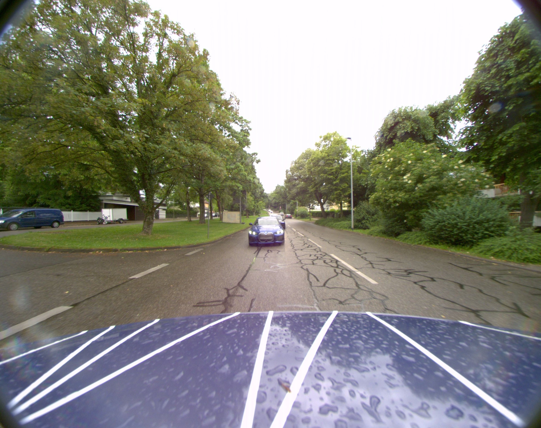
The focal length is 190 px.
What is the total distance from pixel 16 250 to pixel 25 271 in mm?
3705

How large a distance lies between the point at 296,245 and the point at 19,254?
11.5 m

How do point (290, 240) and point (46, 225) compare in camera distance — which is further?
point (46, 225)

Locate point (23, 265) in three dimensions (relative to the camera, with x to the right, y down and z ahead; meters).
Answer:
(-8.06, 1.59, 6.18)

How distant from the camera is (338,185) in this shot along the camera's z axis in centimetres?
2080

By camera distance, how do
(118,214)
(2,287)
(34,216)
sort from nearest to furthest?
(2,287)
(34,216)
(118,214)

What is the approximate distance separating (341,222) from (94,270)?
65.2 ft

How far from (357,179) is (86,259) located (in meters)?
24.5

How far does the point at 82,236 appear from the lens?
11.5m

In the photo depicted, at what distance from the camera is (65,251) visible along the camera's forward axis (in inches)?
301

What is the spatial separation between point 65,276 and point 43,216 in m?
18.6

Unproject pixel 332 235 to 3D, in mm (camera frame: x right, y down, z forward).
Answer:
(4546, 1454, 14131)

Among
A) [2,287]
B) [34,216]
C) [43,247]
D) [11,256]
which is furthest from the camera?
[34,216]

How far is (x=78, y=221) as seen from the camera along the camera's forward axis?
25069 mm

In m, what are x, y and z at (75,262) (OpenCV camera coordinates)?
(-6.93, 1.62, 6.72)

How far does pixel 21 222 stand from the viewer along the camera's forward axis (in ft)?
50.3

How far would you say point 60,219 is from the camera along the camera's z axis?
18.3 metres

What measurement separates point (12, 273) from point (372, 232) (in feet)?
54.6

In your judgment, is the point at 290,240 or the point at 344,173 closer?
the point at 290,240

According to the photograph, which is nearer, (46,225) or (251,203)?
(46,225)

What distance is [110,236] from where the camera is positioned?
12004mm

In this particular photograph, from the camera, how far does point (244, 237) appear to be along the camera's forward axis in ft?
47.8

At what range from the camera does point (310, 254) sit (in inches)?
306
